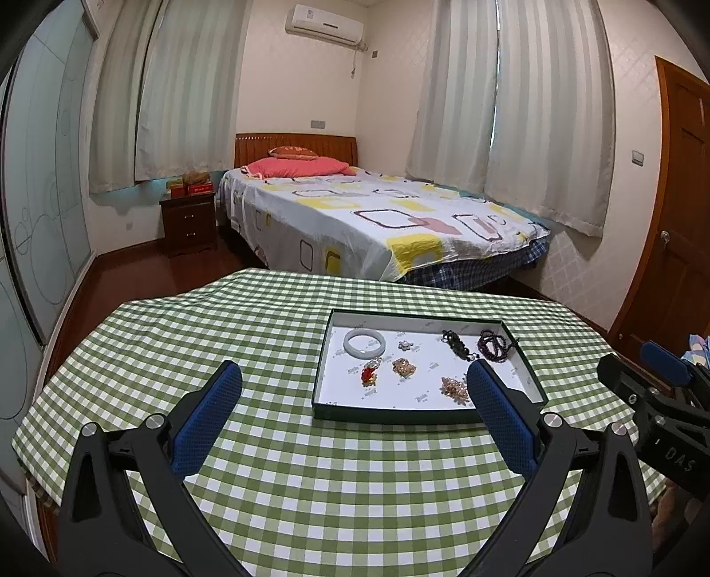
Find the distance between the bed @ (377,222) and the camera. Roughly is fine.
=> 88 cm
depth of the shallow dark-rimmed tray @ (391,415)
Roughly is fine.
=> 30 cm
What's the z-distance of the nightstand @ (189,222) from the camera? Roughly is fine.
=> 185 cm
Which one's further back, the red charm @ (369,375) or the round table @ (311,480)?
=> the red charm
